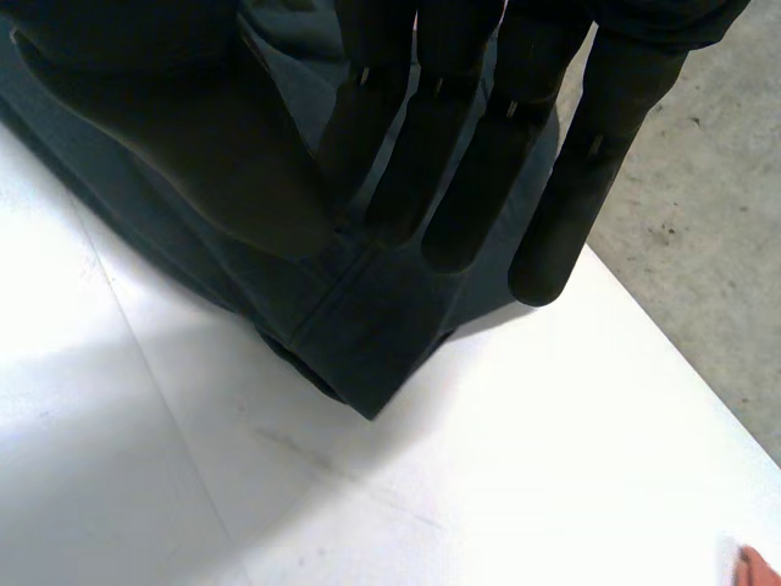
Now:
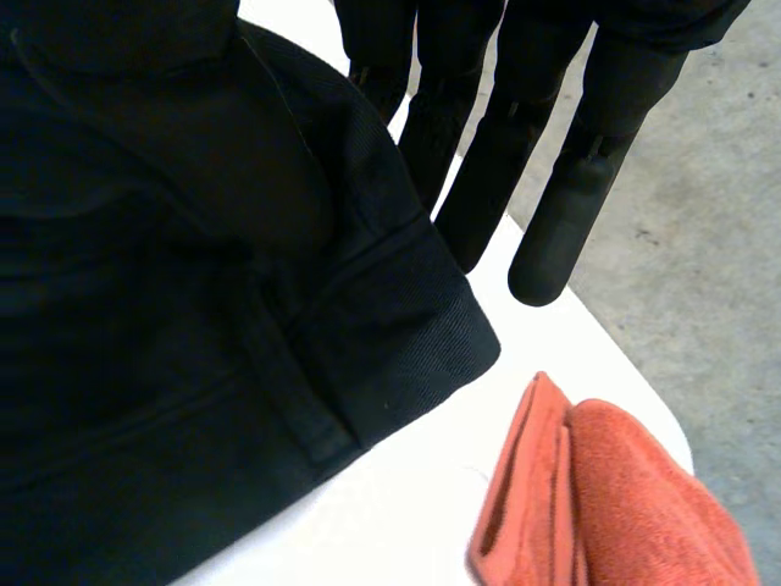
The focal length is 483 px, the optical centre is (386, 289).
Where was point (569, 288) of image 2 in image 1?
[740, 425]
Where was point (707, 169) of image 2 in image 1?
out of view
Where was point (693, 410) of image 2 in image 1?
out of view
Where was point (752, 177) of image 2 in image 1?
out of view
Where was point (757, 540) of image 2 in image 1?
out of view
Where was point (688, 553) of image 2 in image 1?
out of view
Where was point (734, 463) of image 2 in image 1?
out of view
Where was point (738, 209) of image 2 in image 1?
out of view
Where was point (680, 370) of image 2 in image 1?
out of view
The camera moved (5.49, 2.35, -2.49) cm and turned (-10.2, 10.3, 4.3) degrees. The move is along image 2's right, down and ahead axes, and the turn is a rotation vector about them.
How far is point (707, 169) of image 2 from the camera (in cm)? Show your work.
Match in image 1: out of view, so can't triangulate
Depth by eye: about 51.0 cm
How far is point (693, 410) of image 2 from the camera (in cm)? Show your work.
Match in image 1: out of view, so can't triangulate
Depth by eye: about 59.8 cm
